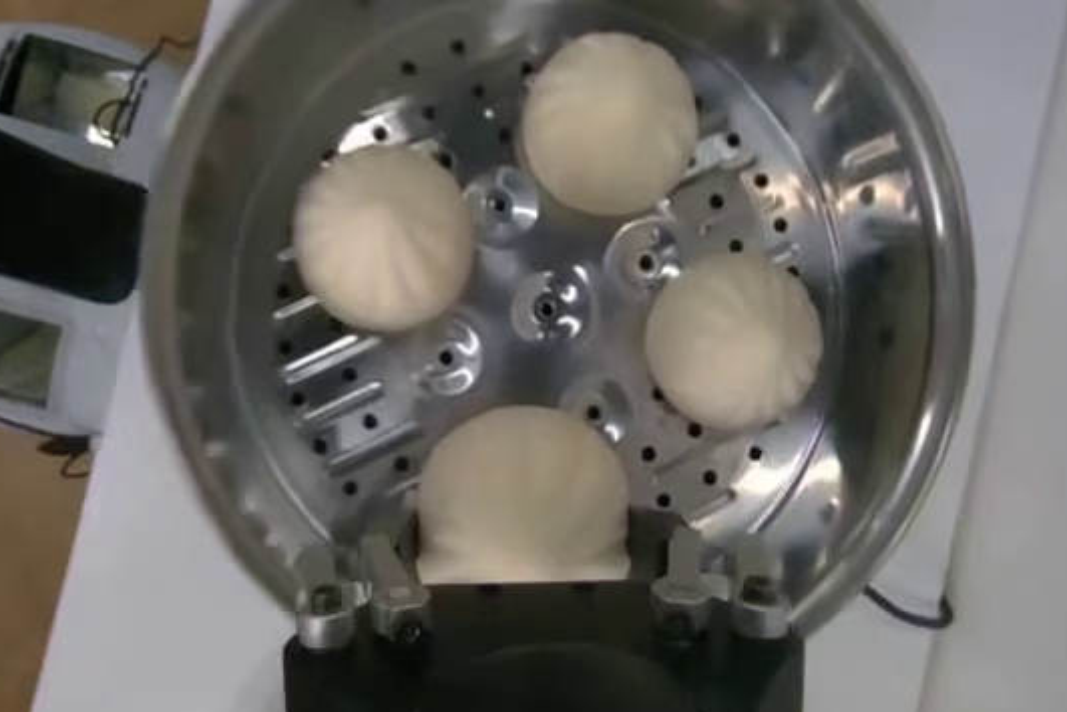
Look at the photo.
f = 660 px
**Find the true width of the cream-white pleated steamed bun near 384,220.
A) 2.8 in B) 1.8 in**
A

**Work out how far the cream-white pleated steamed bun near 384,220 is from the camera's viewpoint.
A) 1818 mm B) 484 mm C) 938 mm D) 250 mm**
D

